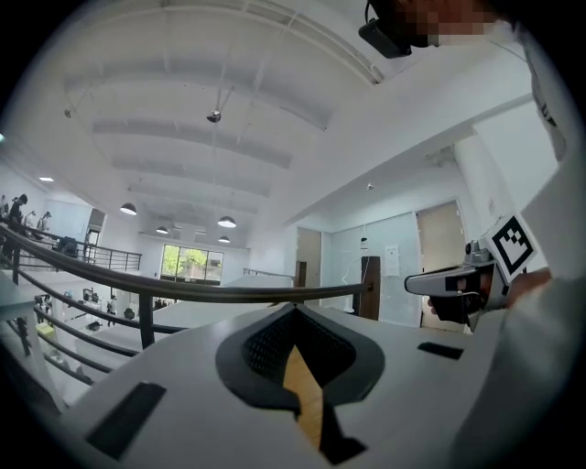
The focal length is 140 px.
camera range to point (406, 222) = 2.6 m
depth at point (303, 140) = 2.8 m
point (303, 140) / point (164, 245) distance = 7.9 m
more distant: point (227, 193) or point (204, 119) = point (227, 193)
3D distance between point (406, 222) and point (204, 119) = 4.9 m
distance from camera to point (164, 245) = 5.6 m
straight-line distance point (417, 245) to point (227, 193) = 5.7 m
